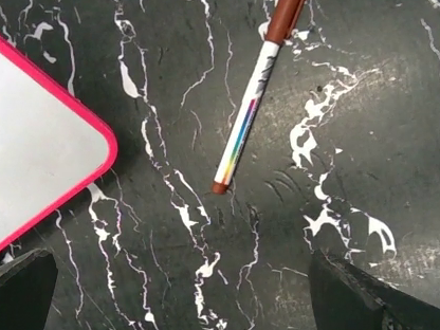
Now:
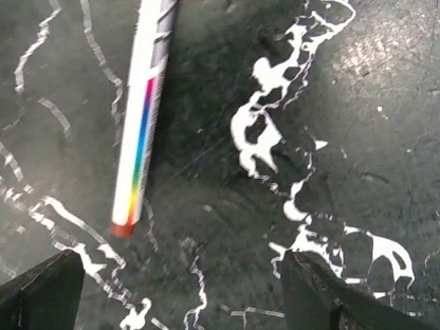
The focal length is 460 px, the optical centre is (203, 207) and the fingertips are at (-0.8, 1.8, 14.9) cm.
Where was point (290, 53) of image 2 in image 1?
[325, 98]
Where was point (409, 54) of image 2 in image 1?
[386, 104]
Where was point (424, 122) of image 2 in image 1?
[396, 143]
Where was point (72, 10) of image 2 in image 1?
[220, 68]
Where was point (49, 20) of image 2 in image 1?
[207, 72]
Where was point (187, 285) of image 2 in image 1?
[247, 243]
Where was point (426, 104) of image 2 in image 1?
[397, 132]
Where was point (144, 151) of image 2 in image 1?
[241, 139]
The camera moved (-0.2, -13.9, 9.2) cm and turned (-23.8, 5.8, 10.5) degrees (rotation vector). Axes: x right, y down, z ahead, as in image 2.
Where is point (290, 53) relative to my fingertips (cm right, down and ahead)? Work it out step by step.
Match in image 1: (325, 98)
Lens distortion: small
With the camera's turn undone = (325, 98) rotated by (23.8, -5.8, -10.5) degrees = (252, -157)
Parallax in y = -157 - 53 = -210 px
Pixels from centre = -157 - 207 = -364 px
Depth = (focal length × move down - pixels from centre × move ahead) / parallax = (460 × (-13.9) - (-364) × 9.2) / (-210) = (-6394 - (-3348.8)) / (-210) = -3045.2 / (-210) = 14.5 cm
Right of the camera = (x - centre x) × depth / focal length = (290 - 203) × 14.5 / 460 = 2.7 cm
Down from the camera = (y - centre y) × depth / focal length = (53 - 207) × 14.5 / 460 = -4.9 cm
From the fingertips = (right, down, depth) - fingertips = (2.7, -4.9, 14.5) - (-0.8, 1.8, 14.9) = (3.5, -6.7, -0.4) cm
Between the fingers? no
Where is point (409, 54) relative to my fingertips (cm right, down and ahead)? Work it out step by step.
Match in image 1: (386, 104)
Lens distortion: small
With the camera's turn undone = (386, 104) rotated by (23.8, -5.8, -10.5) degrees = (323, -159)
Parallax in y = -159 - 54 = -213 px
Pixels from centre = -159 - 207 = -366 px
Depth = (focal length × move down - pixels from centre × move ahead) / parallax = (460 × (-13.9) - (-366) × 9.2) / (-213) = (-6394 - (-3367.2)) / (-213) = -3026.8 / (-213) = 14.2 cm
Right of the camera = (x - centre x) × depth / focal length = (409 - 203) × 14.2 / 460 = 6.4 cm
Down from the camera = (y - centre y) × depth / focal length = (54 - 207) × 14.2 / 460 = -4.7 cm
From the fingertips = (right, down, depth) - fingertips = (6.4, -4.7, 14.2) - (-0.8, 1.8, 14.9) = (7.2, -6.5, -0.7) cm
Between the fingers? no
